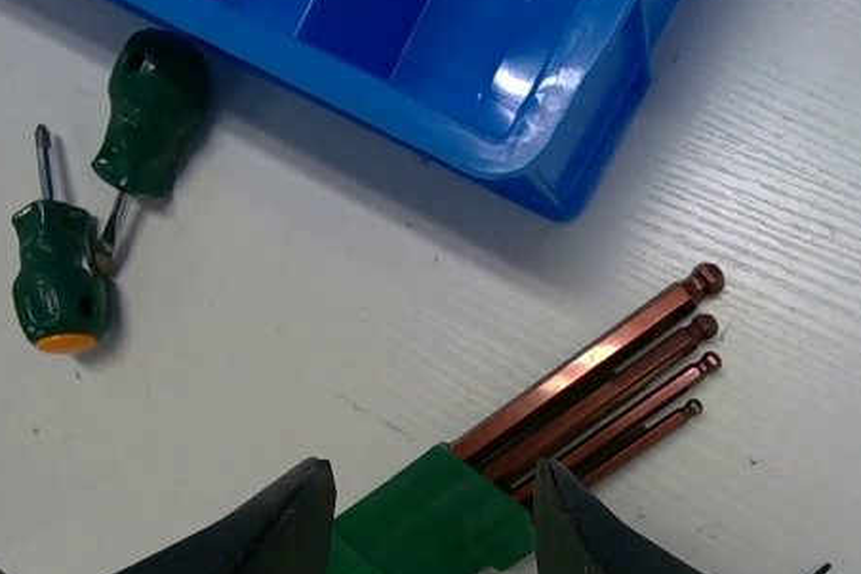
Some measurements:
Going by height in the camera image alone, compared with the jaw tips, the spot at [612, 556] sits lower.
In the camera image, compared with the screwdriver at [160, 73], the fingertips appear lower.
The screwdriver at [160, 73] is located 20.9 cm from the end effector's fingertips.
